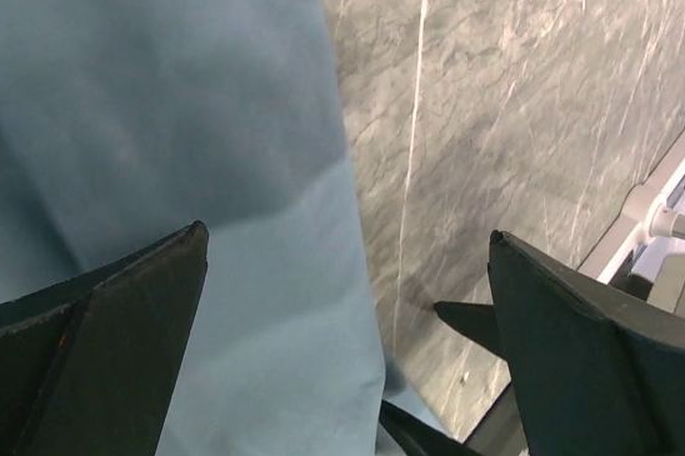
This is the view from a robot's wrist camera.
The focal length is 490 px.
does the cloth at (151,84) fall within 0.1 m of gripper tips Yep
